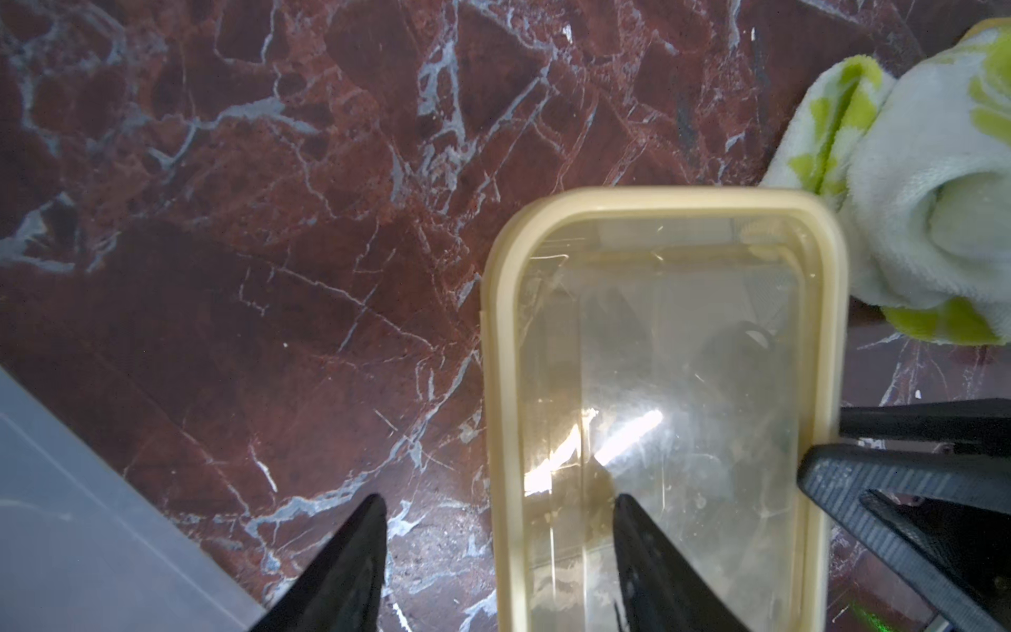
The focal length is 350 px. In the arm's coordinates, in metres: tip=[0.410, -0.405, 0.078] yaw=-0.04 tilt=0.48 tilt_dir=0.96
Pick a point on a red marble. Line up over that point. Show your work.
Red marble: at (268, 169)
Spot straight below the gripper: (503, 514)
Gap right in the image ~ -0.070 m
Gap up in the image ~ 0.097 m
Image right, in the arm's axes = (cos(yaw), sin(yaw)) = (cos(-0.04), sin(-0.04)) = (0.999, -0.040)
Image up, in the arm's axes = (-sin(yaw), cos(yaw)) = (0.040, 0.999)
Move = gap right * image right + gap up * image up = -0.070 * (0.999, -0.040) + 0.097 * (0.040, 0.999) = (-0.066, 0.100) m
New position = tip + move = (0.410, -0.405) + (-0.066, 0.100) = (0.344, -0.305) m
Distance to move = sqrt((-0.066)**2 + 0.100**2) = 0.120 m
Lined up before the move (within 0.02 m)? 0.120 >= 0.02, so no
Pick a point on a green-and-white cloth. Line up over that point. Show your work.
Green-and-white cloth: at (900, 150)
Spot straight below the gripper: (503, 514)
Gap right in the image ~ 0.181 m
Gap up in the image ~ 0.110 m
Image right, in the arm's axes = (cos(yaw), sin(yaw)) = (cos(-0.04), sin(-0.04)) = (0.999, -0.040)
Image up, in the arm's axes = (-sin(yaw), cos(yaw)) = (0.040, 0.999)
Move = gap right * image right + gap up * image up = 0.181 * (0.999, -0.040) + 0.110 * (0.040, 0.999) = (0.185, 0.103) m
New position = tip + move = (0.410, -0.405) + (0.185, 0.103) = (0.595, -0.302) m
Distance to move = sqrt(0.185**2 + 0.103**2) = 0.212 m
Lined up before the move (within 0.02 m)? 0.212 >= 0.02, so no
